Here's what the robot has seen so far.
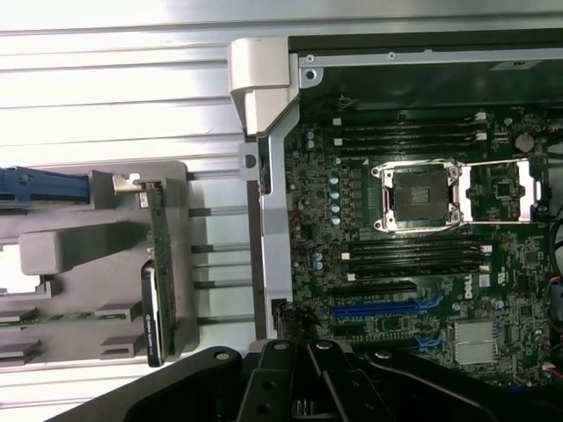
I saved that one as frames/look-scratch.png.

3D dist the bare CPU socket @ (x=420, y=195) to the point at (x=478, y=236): 7.7 cm
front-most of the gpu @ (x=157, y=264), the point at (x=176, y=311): The gpu @ (x=157, y=264)
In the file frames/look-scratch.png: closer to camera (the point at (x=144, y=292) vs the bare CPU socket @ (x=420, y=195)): The point at (x=144, y=292)
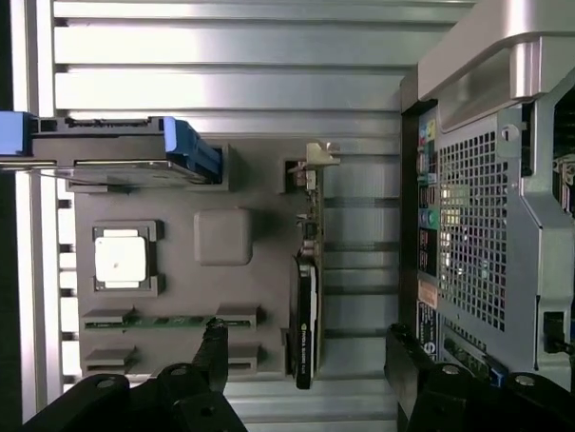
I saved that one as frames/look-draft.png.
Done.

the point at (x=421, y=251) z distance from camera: 31.5 cm
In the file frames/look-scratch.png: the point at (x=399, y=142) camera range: 35.8 cm
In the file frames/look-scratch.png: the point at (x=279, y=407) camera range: 7.5 cm
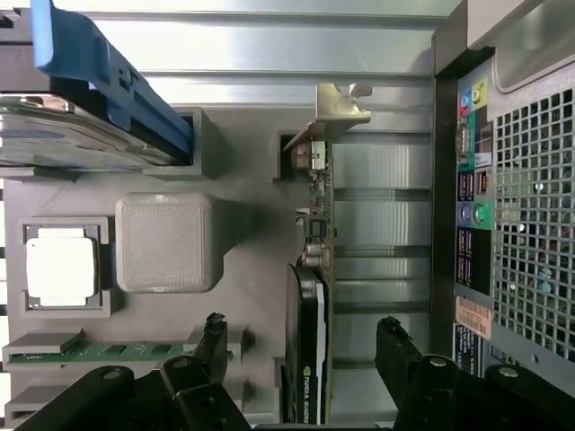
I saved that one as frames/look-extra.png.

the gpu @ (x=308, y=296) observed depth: 16.6 cm
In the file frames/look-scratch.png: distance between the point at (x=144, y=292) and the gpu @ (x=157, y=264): 2.7 cm
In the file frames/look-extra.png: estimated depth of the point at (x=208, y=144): 21.5 cm
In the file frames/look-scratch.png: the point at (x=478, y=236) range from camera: 36.4 cm
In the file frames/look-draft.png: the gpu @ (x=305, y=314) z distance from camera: 25.8 cm
